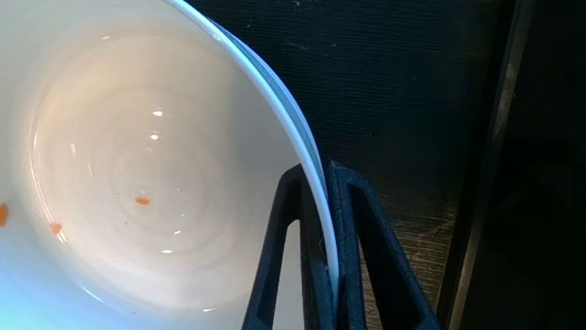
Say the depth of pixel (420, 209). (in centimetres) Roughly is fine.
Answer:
17 cm
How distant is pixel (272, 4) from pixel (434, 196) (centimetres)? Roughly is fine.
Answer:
8 cm
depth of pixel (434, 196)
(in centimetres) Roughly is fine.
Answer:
17 cm
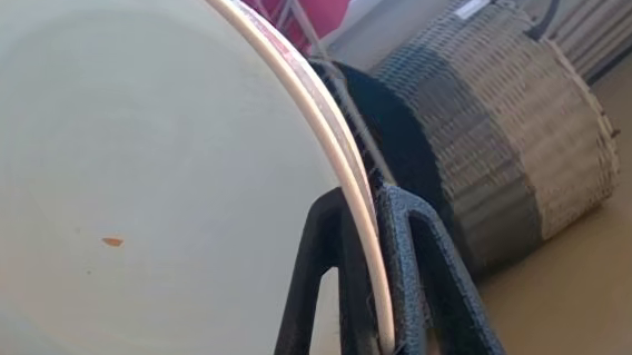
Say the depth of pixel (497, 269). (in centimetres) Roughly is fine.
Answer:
103 cm
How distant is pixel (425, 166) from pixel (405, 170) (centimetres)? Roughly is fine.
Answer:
3 cm
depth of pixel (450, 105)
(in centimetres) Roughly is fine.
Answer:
98 cm
